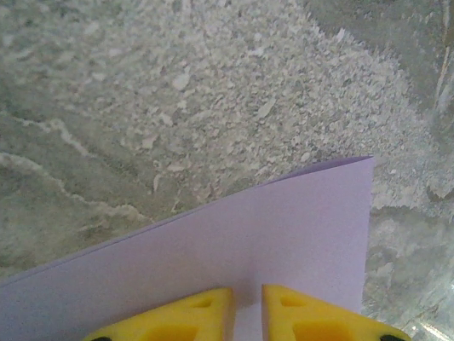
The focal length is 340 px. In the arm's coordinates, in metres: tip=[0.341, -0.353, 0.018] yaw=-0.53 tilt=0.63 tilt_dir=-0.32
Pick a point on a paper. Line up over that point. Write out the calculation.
Paper: pixel (291, 232)
Where the gripper would land: (237, 298)
Error right in the picture: about 0.019 m
Error up in the picture: about 0.016 m
Picture right, in the arm's axes = (cos(yaw), sin(yaw)) = (cos(-0.53), sin(-0.53)) = (0.863, -0.506)
Picture up, in the arm's axes = (-sin(yaw), cos(yaw)) = (0.506, 0.863)
Move = error right * picture right + error up * picture up = 0.019 * (0.863, -0.506) + 0.016 * (0.506, 0.863) = (0.024, 0.004) m
Target = tip + move = (0.341, -0.353) + (0.024, 0.004) = (0.365, -0.349) m
Length of the move = sqrt(0.024^2 + 0.004^2) = 0.024 m
Already lined up (within 0.02 m)? 0.024 >= 0.02, so no
